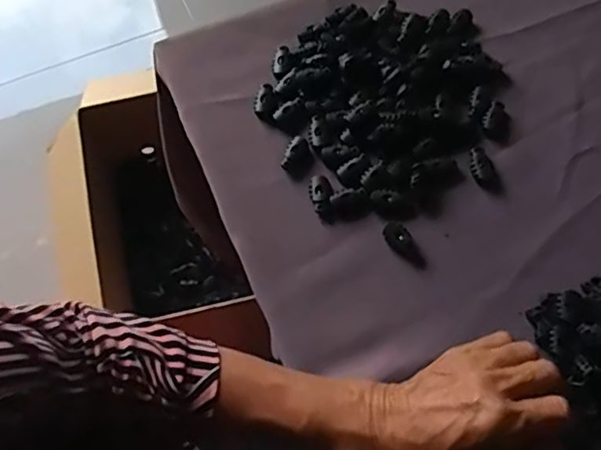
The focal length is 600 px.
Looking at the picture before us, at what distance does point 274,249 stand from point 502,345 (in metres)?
0.174

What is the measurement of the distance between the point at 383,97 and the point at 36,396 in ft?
1.070

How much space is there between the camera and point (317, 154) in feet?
1.535

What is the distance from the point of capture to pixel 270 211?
0.456 meters

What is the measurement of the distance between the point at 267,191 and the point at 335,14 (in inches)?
6.74

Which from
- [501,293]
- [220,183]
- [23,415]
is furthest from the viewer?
[220,183]

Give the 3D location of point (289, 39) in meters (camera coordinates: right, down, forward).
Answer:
(-0.010, -0.156, 0.504)

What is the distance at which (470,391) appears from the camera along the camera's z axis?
0.331 m

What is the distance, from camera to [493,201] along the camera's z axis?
454mm

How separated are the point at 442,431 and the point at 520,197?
8.07 inches

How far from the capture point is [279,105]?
18.95 inches

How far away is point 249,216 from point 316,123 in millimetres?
93

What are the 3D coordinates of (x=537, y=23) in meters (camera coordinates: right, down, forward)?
(0.201, -0.171, 0.509)

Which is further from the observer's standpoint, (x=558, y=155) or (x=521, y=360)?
(x=558, y=155)

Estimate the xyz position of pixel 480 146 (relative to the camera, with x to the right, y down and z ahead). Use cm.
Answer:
(14.0, -6.1, 46.5)

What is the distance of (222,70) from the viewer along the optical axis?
1.645ft

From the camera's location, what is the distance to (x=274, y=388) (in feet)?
1.199

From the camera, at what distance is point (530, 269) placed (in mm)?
435

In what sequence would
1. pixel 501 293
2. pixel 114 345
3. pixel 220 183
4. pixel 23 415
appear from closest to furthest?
pixel 23 415 → pixel 114 345 → pixel 501 293 → pixel 220 183

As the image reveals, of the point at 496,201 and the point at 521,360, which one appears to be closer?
the point at 521,360

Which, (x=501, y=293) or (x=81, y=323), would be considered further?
(x=501, y=293)

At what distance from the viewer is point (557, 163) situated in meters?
0.464

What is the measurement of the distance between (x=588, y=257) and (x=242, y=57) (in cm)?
31.4
